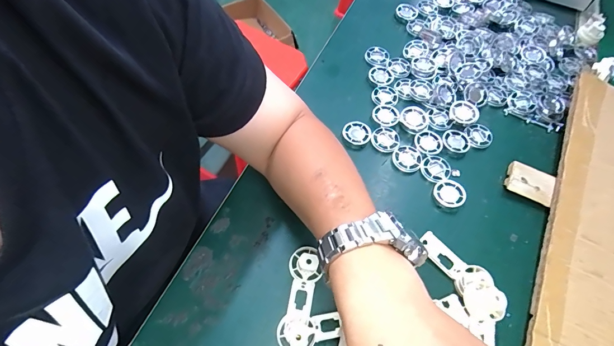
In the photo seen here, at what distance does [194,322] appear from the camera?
1.151 ft

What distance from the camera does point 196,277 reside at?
373 millimetres

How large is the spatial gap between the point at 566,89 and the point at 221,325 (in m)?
0.623

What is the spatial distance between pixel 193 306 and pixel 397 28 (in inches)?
21.73

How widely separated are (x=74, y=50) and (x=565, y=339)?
50.3 centimetres

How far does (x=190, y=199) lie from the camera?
0.339 metres

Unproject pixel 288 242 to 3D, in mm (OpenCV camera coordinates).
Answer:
(-22, 82, 395)

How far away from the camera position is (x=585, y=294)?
375 mm

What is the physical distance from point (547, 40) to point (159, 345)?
2.426 ft

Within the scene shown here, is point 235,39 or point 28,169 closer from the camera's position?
point 28,169

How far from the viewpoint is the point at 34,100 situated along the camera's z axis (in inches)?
7.12

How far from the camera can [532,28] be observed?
58.8cm

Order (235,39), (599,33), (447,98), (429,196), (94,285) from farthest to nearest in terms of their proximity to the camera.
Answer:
1. (599,33)
2. (447,98)
3. (429,196)
4. (235,39)
5. (94,285)

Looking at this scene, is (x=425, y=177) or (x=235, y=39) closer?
(x=235, y=39)

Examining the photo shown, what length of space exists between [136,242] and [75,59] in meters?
0.158

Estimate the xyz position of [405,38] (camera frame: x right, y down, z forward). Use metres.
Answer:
(0.171, -0.234, 0.577)

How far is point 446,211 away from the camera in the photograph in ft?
1.402

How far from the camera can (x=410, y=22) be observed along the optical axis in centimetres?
58.9

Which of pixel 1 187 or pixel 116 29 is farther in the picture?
pixel 116 29

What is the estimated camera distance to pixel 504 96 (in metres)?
0.521

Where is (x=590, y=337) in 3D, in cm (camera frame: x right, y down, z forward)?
(30.5, 17.7, 35.7)

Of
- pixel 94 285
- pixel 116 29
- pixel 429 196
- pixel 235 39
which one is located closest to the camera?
pixel 116 29

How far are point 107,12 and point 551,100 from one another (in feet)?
1.944
